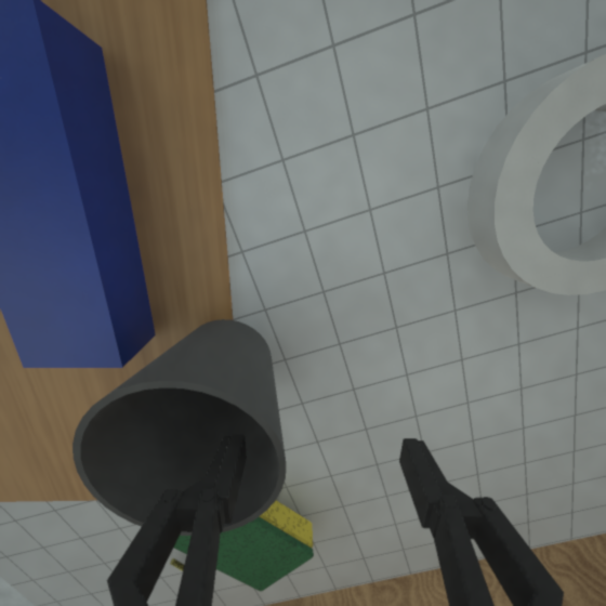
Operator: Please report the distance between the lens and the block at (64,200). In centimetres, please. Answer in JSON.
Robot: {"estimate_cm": 12.2}
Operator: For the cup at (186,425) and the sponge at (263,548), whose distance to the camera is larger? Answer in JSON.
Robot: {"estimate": "sponge"}
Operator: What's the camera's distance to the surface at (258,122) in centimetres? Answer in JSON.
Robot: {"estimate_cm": 14.9}
